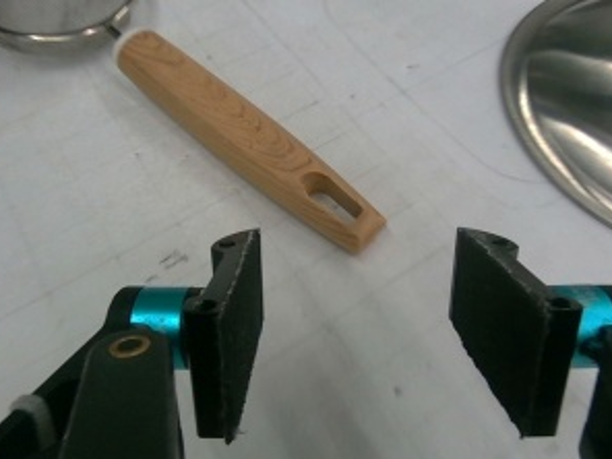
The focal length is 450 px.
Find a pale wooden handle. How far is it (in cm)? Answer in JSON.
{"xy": [236, 131], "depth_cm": 15.4}
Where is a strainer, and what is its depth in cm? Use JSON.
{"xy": [65, 25], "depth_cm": 20.4}
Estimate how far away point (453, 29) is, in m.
0.202
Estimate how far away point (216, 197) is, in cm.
16.2
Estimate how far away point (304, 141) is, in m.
0.174
